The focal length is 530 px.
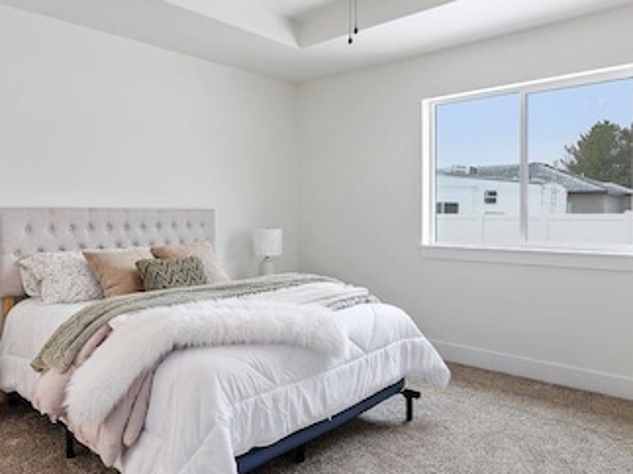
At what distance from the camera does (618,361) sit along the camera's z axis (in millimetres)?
3365

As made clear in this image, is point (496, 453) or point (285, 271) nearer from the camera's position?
point (496, 453)

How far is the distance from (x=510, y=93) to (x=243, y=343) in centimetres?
290

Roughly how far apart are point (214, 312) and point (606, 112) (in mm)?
2895

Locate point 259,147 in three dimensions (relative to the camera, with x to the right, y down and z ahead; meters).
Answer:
(-0.52, -0.83, 4.93)

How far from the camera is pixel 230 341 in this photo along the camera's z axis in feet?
7.05

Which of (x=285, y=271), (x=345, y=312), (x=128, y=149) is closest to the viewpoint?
(x=345, y=312)

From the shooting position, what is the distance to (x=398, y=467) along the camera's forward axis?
8.08ft

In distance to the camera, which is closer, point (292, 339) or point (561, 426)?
point (292, 339)

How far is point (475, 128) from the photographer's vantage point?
164 inches

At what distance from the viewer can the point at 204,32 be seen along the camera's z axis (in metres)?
3.74

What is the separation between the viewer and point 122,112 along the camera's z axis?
13.0 ft

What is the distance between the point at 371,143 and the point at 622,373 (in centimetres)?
258

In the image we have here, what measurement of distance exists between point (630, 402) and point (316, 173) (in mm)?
3133

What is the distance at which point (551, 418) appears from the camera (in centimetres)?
302

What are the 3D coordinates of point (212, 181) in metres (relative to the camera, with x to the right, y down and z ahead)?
(-0.88, -0.48, 4.56)

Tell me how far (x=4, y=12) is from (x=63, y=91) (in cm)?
55

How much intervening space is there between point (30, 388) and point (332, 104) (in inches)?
131

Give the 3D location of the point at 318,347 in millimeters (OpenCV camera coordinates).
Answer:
(11, 475, 2294)

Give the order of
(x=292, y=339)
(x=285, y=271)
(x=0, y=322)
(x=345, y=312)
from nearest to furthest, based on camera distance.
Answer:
(x=292, y=339) < (x=345, y=312) < (x=0, y=322) < (x=285, y=271)

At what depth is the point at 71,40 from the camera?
3.65 meters

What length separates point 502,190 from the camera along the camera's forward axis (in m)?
4.01

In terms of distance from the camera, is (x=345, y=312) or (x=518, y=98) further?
(x=518, y=98)
